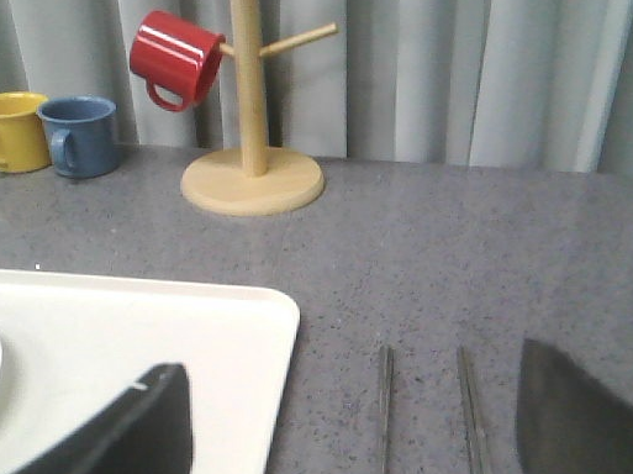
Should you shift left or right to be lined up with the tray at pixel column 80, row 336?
left
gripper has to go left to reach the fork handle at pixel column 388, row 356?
no
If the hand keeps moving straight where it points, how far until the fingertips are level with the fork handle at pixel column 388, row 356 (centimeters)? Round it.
about 27 cm
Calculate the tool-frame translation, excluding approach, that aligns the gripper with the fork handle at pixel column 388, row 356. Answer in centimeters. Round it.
2 cm to the right; 16 cm down
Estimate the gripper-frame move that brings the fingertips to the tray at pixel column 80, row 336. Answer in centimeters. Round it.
19 cm to the left; 15 cm down; 28 cm forward
